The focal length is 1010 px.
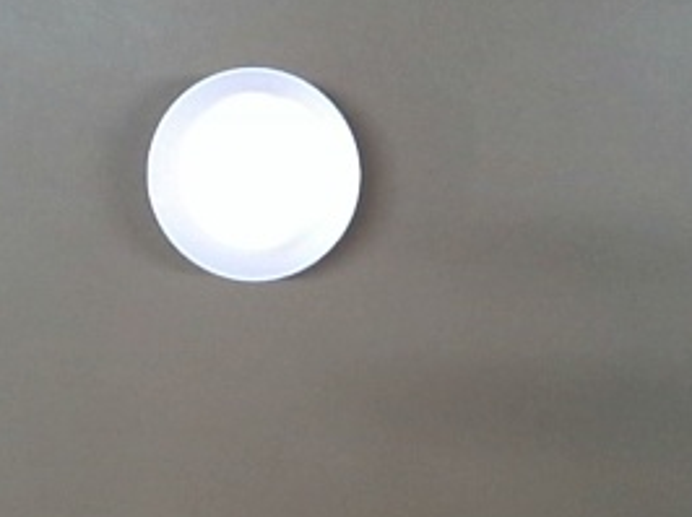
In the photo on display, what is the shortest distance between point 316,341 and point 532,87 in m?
0.20

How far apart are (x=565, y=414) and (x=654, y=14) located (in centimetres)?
24.6

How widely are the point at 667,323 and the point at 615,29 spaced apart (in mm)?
180

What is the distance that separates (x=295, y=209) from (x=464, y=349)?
0.14 metres

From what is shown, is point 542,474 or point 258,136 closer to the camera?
point 258,136

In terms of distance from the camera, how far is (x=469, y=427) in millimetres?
632

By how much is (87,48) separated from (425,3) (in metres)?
0.20

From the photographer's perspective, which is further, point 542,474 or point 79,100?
point 542,474

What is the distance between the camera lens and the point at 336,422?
62.9 cm

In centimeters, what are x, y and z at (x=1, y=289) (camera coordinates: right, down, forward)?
(-21.2, 1.9, 60.8)

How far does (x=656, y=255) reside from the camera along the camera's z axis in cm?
62.1

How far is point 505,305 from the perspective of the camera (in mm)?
623

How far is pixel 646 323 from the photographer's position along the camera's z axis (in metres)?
0.63

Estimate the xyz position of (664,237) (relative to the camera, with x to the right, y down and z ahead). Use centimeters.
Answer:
(19.2, -1.2, 62.0)

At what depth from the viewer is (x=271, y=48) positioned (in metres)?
0.59

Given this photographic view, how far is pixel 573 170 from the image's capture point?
0.61 meters

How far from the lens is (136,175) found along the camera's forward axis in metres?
0.60

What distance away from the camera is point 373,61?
23.57 inches

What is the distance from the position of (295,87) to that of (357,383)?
0.18 meters

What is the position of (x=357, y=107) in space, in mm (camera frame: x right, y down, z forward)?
(6, -89, 602)
